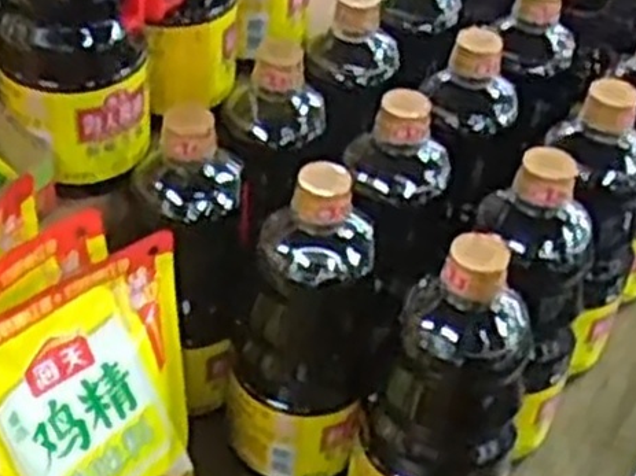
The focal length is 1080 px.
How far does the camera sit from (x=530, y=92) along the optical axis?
893 mm

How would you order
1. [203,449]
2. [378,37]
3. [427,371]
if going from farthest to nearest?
[378,37]
[203,449]
[427,371]

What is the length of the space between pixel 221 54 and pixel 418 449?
32.3 cm

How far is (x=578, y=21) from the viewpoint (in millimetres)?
982

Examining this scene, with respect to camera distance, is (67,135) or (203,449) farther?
(203,449)

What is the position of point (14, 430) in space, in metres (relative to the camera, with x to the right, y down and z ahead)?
(-0.166, 0.105, 0.581)

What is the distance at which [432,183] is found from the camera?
0.77 m

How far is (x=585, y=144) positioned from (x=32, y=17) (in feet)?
1.29

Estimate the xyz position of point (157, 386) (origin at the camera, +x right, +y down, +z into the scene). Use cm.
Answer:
(-9.8, 9.0, 65.1)

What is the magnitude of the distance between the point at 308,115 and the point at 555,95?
0.23m

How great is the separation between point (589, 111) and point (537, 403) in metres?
0.21

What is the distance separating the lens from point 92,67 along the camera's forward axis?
0.69 m

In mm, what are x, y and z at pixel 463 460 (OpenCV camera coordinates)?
(90, 139, 685)

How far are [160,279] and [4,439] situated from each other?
13.2 cm

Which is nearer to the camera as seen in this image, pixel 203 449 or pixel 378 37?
pixel 203 449

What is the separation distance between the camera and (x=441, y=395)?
25.90 inches

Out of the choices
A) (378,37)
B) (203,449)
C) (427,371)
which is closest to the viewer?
(427,371)

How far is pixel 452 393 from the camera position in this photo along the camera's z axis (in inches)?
25.72

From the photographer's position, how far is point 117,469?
2.077 feet

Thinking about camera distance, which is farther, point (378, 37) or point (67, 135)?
point (378, 37)

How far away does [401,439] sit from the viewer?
682mm

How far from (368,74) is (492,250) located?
287mm

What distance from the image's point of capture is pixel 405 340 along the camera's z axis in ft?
2.16
